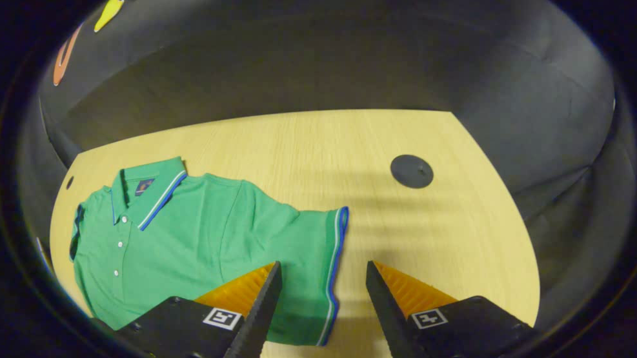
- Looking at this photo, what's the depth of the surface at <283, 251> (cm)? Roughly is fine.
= 17
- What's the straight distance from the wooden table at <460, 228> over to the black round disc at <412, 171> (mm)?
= 91
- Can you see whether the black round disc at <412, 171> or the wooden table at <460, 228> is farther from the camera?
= black round disc
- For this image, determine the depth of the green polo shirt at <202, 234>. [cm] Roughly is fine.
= 18
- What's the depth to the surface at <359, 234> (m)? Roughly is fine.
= 0.18
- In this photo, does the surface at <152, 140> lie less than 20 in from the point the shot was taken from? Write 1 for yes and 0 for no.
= 1
